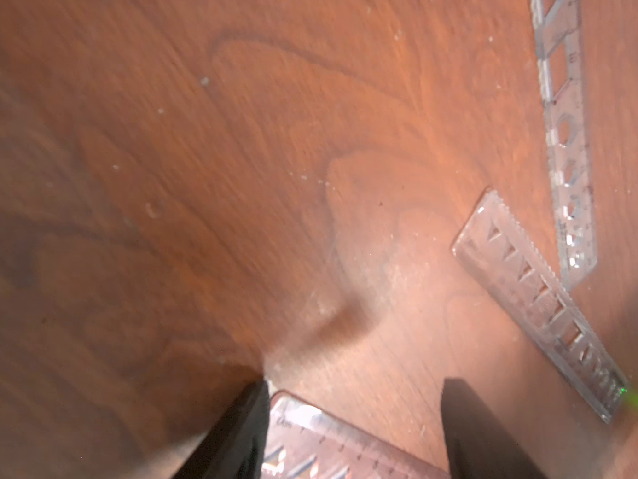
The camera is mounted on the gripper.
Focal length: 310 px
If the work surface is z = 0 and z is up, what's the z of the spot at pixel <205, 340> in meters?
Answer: Roughly 0.000m
